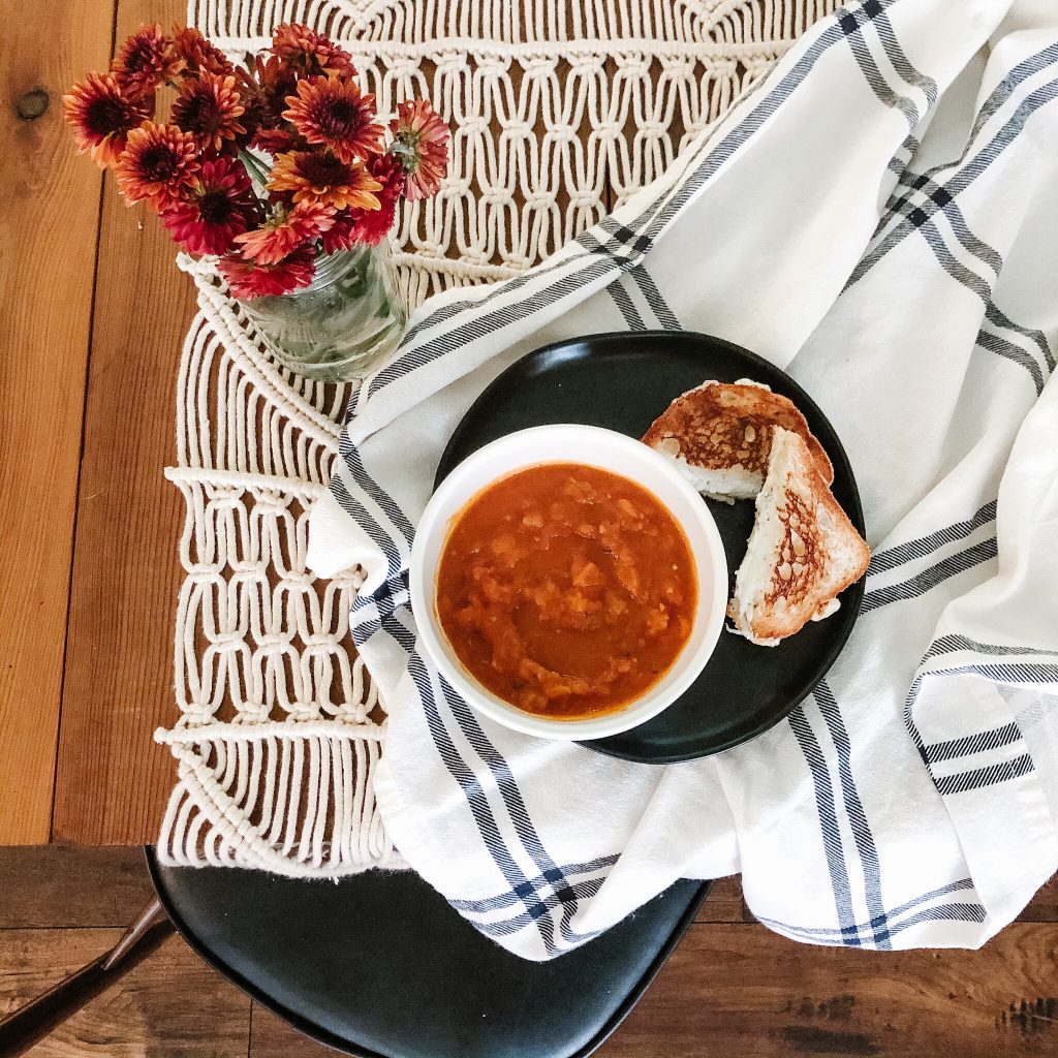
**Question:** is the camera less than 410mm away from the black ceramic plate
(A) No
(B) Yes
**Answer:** A

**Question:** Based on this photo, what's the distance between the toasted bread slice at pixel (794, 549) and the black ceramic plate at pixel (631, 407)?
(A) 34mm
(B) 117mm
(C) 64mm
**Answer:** B

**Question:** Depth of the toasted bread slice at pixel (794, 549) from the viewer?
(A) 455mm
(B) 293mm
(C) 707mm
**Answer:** C

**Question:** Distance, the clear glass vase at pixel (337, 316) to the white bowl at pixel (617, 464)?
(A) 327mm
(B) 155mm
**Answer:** B

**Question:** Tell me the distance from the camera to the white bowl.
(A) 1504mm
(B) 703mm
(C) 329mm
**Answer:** B

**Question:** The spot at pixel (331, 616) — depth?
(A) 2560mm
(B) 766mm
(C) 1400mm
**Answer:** B

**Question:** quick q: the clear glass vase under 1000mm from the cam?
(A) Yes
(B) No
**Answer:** A

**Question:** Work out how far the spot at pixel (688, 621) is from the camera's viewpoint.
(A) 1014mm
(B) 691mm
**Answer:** B

